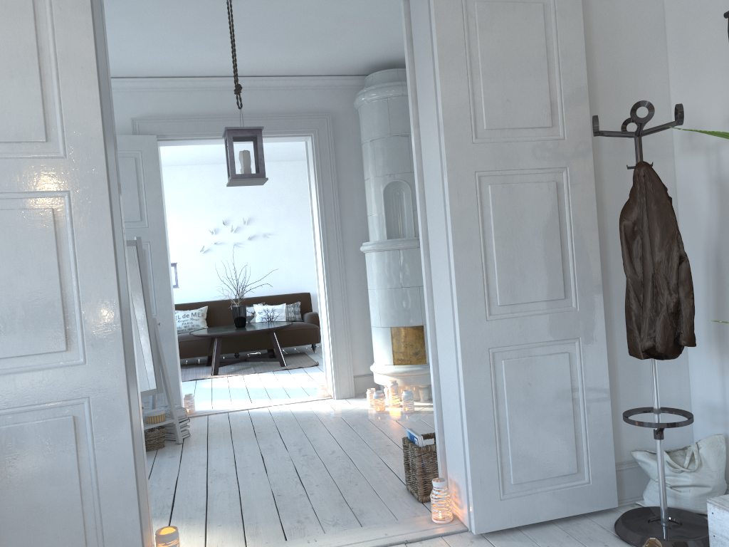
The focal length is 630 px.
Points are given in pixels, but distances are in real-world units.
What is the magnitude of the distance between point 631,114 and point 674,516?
5.22 ft

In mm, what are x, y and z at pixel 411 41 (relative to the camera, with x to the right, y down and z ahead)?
(214, -1099, 2852)

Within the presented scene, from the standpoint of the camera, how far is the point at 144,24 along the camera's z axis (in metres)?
4.07

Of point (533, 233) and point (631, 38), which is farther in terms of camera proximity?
point (631, 38)

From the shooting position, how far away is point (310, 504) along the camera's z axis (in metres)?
3.10

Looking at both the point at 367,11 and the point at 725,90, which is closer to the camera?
the point at 725,90

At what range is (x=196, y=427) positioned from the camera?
16.2ft

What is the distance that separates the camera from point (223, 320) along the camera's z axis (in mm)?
8955

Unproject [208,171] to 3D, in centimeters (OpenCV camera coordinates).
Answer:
(-227, -165, 917)

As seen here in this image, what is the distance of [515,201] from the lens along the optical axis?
2.59 m

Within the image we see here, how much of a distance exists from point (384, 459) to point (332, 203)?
2.53m

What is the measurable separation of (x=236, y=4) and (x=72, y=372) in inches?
105

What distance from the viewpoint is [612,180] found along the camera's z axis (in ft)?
9.17

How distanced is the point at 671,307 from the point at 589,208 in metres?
0.58

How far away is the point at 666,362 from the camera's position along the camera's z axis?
2866mm

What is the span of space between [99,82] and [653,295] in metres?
2.18

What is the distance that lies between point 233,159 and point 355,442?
77.0 inches

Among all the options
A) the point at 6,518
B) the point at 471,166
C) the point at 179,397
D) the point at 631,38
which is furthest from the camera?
the point at 179,397

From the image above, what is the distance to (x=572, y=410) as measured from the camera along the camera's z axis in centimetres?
266

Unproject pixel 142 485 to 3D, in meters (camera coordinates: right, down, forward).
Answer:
(-0.86, 0.78, 2.44)

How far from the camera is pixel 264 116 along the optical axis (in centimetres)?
537

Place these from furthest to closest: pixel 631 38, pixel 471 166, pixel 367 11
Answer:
pixel 367 11 → pixel 631 38 → pixel 471 166

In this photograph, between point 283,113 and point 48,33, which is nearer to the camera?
point 48,33
